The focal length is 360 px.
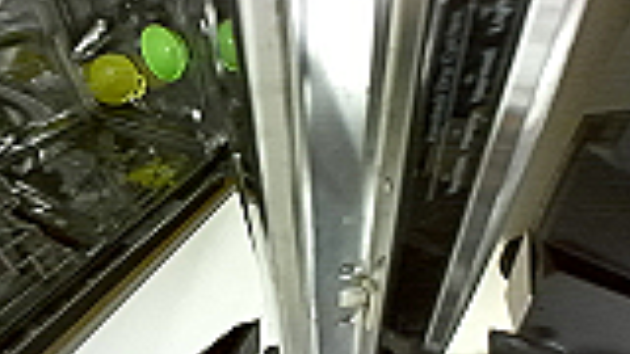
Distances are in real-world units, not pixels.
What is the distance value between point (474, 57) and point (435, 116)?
0.076 feet

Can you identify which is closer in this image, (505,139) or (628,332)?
(505,139)

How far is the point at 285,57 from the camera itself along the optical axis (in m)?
0.12

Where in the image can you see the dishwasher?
(313,175)

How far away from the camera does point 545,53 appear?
11.8 centimetres

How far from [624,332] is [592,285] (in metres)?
0.10

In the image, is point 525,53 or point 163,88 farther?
point 163,88

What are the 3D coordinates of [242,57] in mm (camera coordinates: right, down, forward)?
(-25, -41, 121)

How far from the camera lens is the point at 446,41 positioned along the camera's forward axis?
0.12m

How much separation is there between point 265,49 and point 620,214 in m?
0.58

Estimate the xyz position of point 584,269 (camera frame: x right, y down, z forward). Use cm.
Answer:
(41.2, 14.2, 53.6)

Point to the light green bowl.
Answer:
(163, 53)

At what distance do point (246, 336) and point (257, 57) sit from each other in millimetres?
90

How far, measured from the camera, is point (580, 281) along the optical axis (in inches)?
20.75

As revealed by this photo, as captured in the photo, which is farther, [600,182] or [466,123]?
[600,182]

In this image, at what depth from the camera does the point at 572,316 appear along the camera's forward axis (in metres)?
0.57

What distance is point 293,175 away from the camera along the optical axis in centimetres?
14.4

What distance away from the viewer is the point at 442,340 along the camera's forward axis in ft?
0.70

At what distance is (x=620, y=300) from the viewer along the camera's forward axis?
1.667ft
